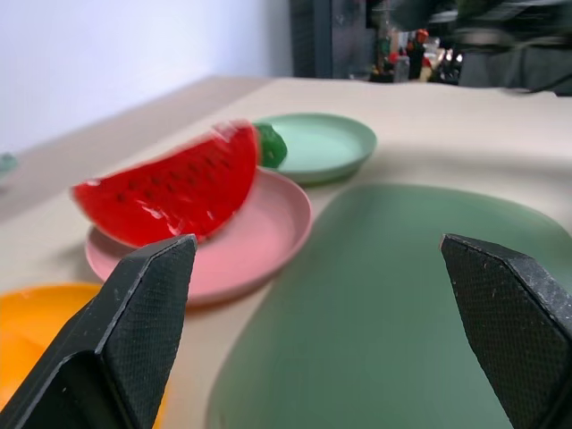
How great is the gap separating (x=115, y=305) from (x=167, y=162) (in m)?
0.257

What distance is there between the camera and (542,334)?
0.062 metres

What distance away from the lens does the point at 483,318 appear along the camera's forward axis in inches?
3.16

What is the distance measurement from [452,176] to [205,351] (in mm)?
320

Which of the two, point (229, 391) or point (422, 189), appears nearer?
point (229, 391)

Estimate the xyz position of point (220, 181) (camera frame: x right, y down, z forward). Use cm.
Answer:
(-5.8, -3.1, 31.1)

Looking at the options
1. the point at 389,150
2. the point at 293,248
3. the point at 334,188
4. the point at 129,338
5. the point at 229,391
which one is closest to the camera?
the point at 129,338

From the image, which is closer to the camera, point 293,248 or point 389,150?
point 293,248

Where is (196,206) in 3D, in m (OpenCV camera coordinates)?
(-0.078, -0.009, 0.307)

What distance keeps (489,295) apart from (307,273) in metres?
0.201

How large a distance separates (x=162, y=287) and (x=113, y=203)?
9.45 inches

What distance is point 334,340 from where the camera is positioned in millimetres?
222

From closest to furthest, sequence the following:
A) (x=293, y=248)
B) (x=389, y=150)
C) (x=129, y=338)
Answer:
1. (x=129, y=338)
2. (x=293, y=248)
3. (x=389, y=150)

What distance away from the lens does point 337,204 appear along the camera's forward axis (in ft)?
1.172

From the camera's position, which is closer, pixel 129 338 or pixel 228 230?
pixel 129 338

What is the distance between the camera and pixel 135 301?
6.6 centimetres

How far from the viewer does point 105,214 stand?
28.3 centimetres

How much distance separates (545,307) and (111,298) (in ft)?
0.258

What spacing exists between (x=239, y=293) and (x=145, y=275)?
0.193 metres

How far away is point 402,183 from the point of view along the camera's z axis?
0.386 m

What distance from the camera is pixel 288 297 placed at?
255 millimetres

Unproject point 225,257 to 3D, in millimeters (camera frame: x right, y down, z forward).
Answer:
(-50, 34, 293)

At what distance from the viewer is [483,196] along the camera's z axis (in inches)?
13.83
